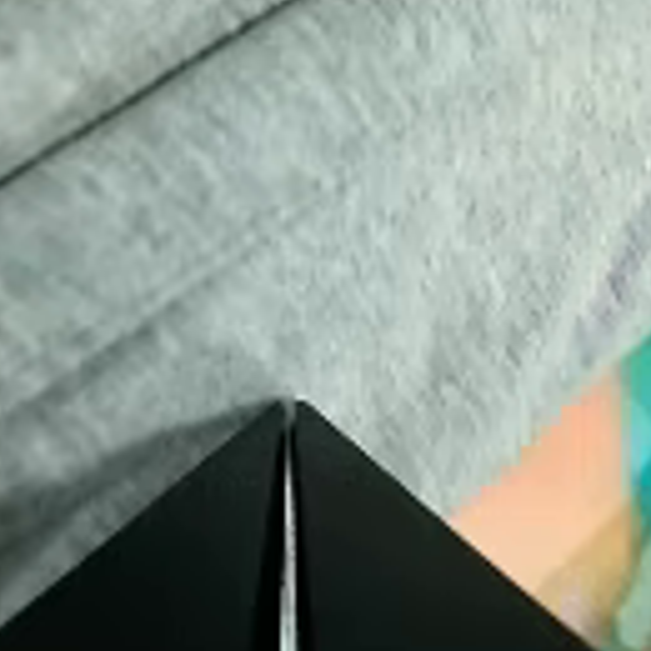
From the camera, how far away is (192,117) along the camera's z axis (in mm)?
144

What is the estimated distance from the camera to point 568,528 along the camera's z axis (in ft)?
1.010

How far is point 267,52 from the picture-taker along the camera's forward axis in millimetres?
149

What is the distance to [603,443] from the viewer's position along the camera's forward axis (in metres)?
0.299

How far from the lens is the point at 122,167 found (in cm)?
13.9

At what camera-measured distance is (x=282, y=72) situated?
150 mm

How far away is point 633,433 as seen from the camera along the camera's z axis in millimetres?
309

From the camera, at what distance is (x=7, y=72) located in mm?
130

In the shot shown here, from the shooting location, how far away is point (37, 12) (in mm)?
131
